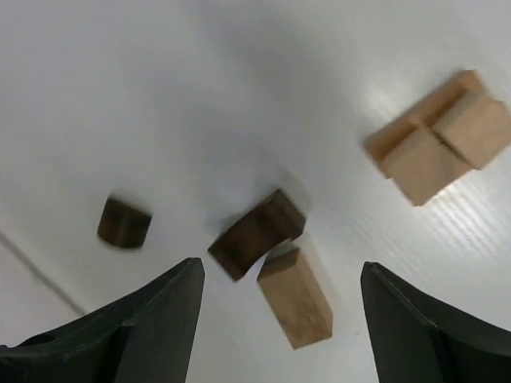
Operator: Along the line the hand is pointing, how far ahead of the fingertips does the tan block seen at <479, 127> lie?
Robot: ~3.1 in
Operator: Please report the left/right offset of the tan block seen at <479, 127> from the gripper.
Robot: Right: 4.0 in
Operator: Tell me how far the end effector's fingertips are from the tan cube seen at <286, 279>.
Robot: ~4.1 in
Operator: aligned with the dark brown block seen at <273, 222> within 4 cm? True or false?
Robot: False
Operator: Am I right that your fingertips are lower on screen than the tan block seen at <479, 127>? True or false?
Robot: True
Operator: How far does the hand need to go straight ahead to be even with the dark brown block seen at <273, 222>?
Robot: ~3.0 in
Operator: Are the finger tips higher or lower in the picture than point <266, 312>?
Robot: Higher
